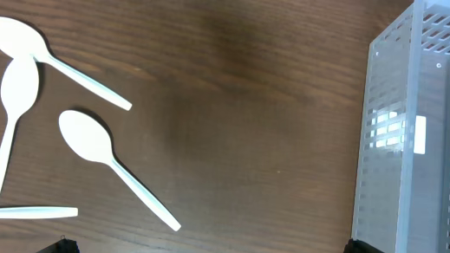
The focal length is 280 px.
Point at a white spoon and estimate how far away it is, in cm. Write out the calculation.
Pixel: (86, 135)
Edge pixels: (61, 114), (171, 214)
Size in the image = √((171 - 61)² + (214 - 114)²) = 149 px
Actual size ≈ 15.8 cm
Distance from the camera = focal length × actual size / size in the image = 280 × 15.8 / 149 = 29.7 cm
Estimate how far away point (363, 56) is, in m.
0.336
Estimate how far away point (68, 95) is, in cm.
30.3
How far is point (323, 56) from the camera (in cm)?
33.2
